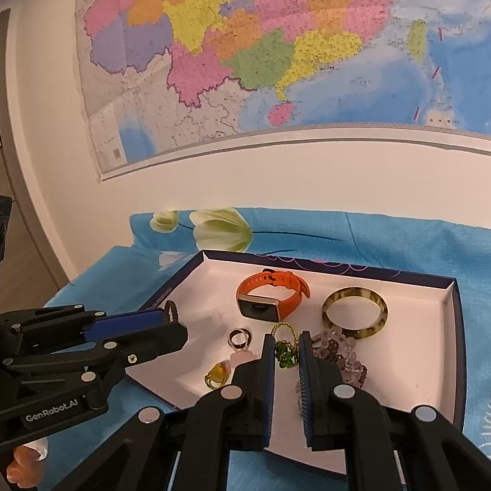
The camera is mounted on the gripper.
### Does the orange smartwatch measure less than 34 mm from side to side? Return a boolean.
False

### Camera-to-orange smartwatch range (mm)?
About 246 mm.

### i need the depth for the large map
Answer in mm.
About 271 mm.

